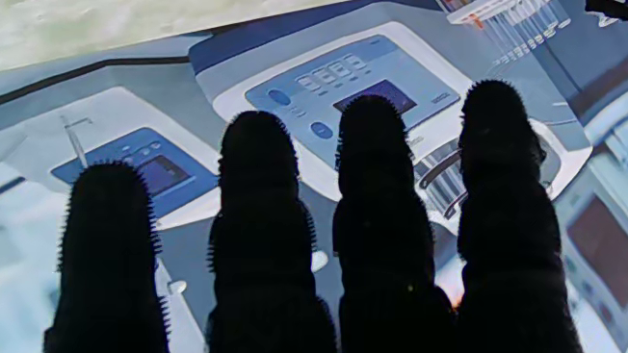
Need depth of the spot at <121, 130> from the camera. It's 23.4 inches away.
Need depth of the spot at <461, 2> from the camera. It's 40.6 inches away.
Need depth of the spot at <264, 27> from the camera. It's 29.2 inches away.
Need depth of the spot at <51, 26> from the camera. It's 15.8 inches away.
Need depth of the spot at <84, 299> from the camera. It's 4.2 inches away.
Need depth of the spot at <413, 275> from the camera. It's 4.3 inches away.
